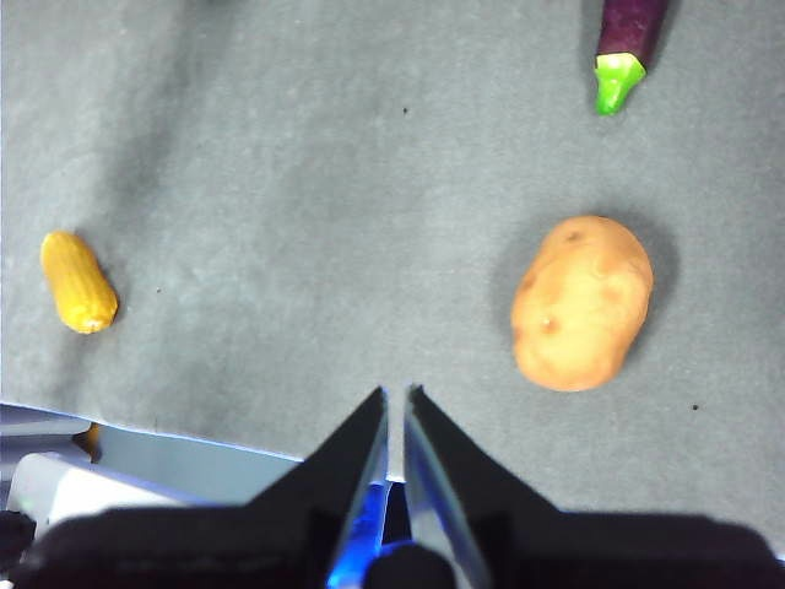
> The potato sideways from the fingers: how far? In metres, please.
right: 0.087
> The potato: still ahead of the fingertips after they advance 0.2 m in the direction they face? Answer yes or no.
No
